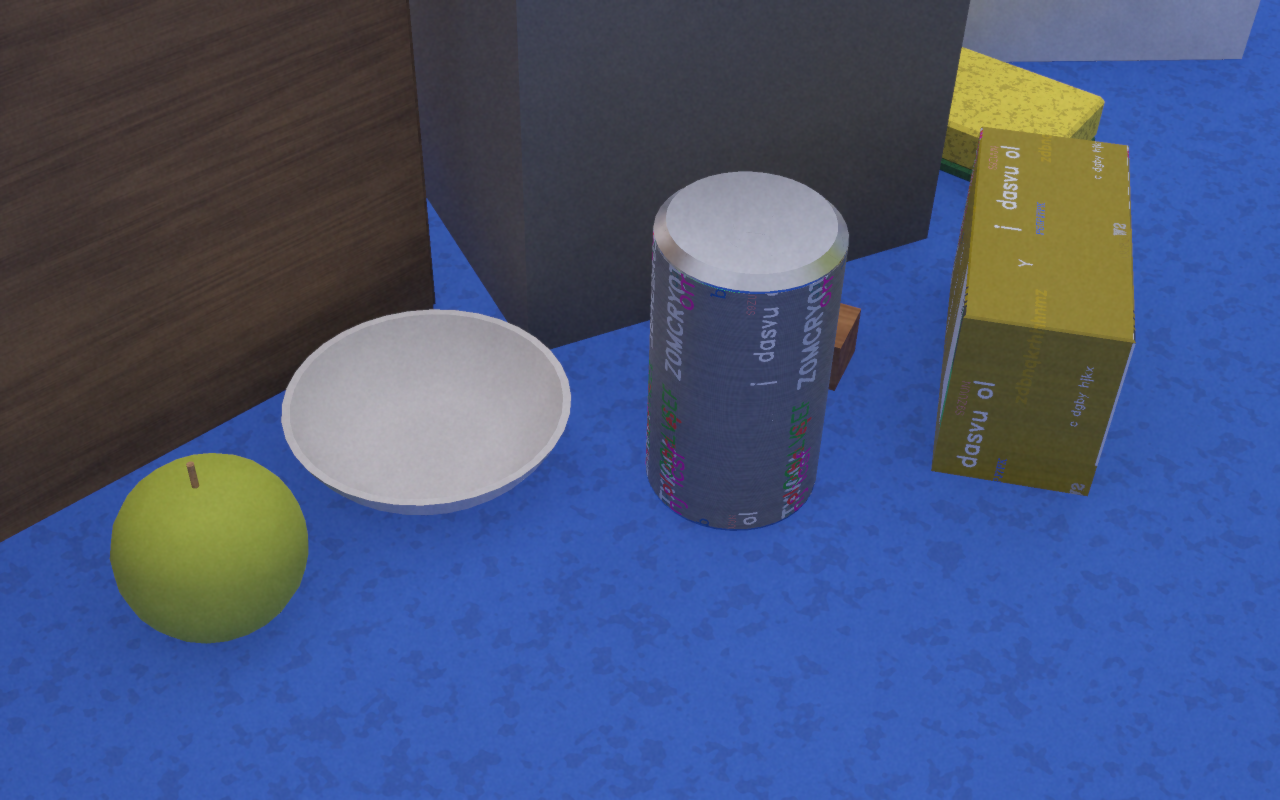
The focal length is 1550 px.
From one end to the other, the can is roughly 13.2 centimetres.
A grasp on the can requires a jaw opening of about 6.4 centimetres.
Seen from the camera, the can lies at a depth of 51.7 centimetres.
